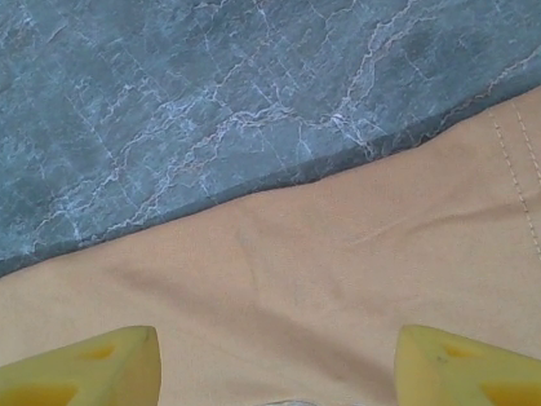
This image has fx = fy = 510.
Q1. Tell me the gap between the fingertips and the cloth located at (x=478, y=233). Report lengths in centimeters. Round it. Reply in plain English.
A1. The straight-line distance between the gripper tips and the cloth located at (x=478, y=233) is 9 centimeters.

